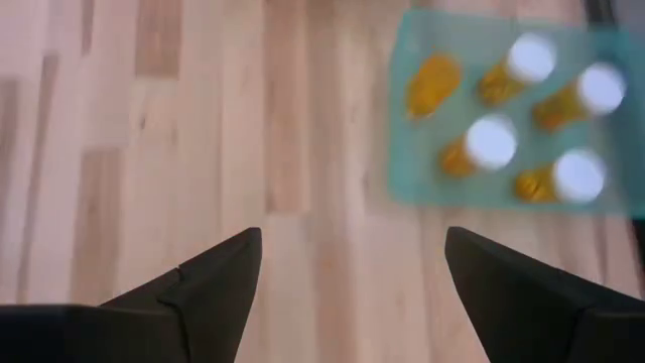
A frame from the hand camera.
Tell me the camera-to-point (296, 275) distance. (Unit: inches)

Estimated at 12.5 inches.

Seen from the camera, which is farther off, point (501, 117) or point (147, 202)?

It would be point (501, 117).

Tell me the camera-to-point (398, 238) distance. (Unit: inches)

Close to 13.3 inches.

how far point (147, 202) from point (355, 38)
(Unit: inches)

I'd say 11.1 inches.

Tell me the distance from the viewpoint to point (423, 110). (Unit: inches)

Roughly 12.9 inches.

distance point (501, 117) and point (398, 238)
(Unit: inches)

approx 7.5 inches

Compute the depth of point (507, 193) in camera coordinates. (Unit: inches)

That's 14.2 inches.

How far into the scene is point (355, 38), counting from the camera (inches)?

The depth is 14.8 inches.

